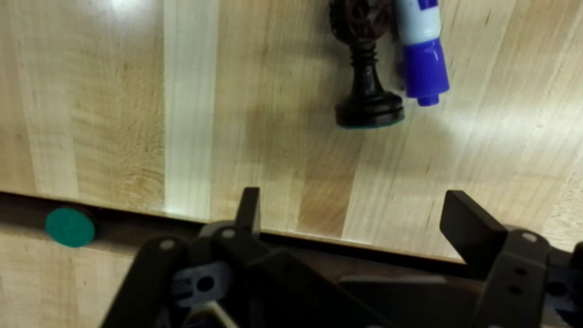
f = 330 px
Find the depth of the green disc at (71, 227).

19.8 centimeters

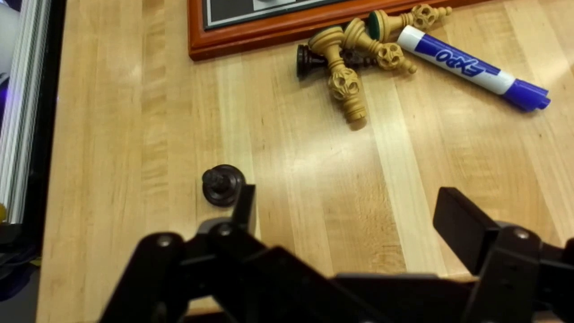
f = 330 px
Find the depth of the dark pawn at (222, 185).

26.2 centimeters

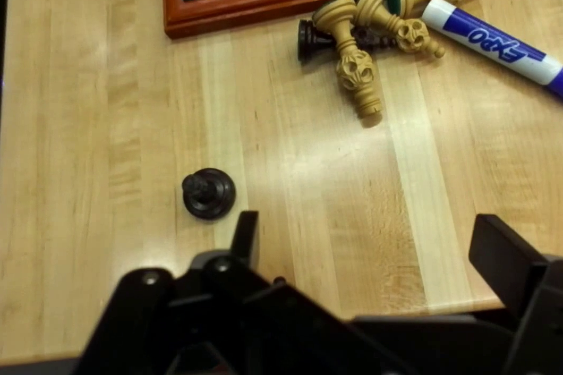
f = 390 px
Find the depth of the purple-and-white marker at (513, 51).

24.7 centimeters

